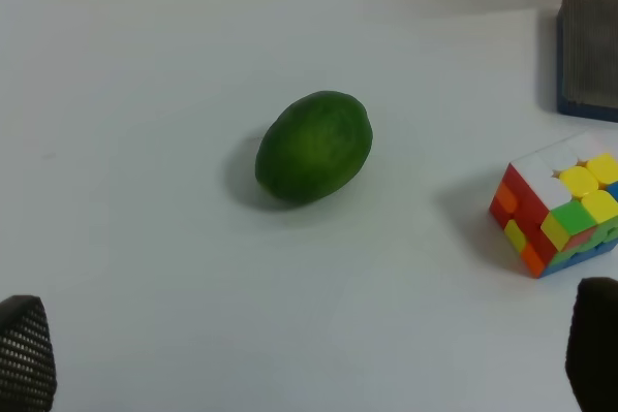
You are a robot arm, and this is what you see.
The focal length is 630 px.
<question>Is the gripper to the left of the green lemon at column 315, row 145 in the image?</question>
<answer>Yes</answer>
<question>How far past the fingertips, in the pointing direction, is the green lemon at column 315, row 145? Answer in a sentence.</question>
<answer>For the fingertips to be even with the green lemon at column 315, row 145, the arm must advance 20.3 centimetres.</answer>
